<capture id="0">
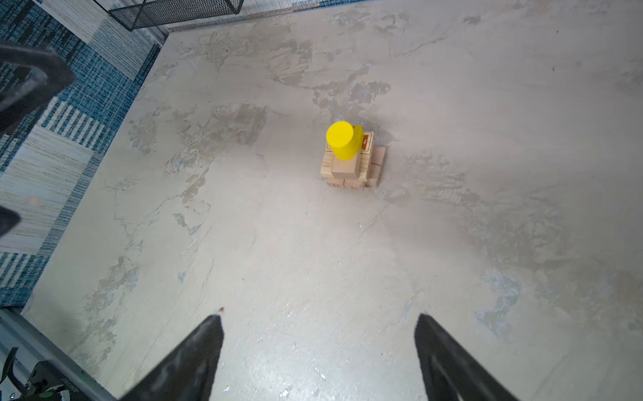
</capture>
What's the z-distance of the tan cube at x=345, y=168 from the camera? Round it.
about 27 cm
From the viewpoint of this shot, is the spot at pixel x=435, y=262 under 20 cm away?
nope
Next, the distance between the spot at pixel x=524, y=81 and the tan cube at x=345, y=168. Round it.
about 26 cm
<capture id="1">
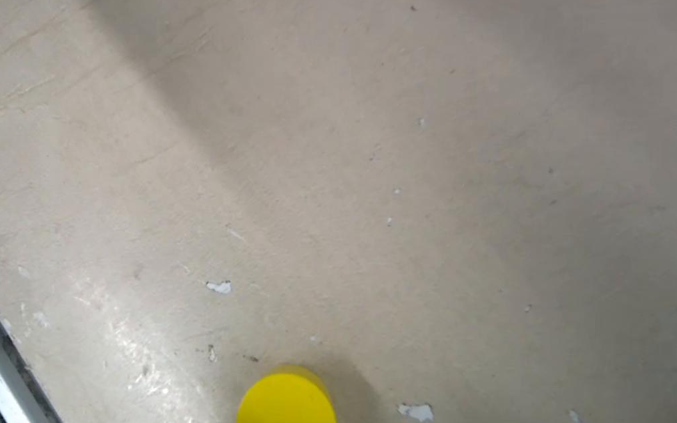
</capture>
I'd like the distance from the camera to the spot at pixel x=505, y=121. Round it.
about 19 cm
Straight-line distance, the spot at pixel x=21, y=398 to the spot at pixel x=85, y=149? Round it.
about 10 cm
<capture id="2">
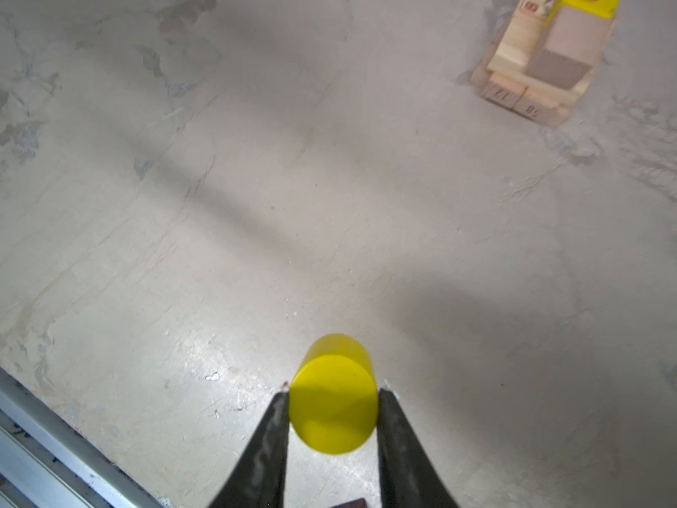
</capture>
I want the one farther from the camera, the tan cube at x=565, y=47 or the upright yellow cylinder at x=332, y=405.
the tan cube
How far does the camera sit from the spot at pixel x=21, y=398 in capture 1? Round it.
about 16 cm
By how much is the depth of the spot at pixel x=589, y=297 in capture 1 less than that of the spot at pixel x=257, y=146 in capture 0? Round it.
23 cm
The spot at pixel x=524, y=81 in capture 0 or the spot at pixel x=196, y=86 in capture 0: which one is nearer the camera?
the spot at pixel x=524, y=81 in capture 0
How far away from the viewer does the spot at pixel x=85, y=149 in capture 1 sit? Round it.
about 18 cm
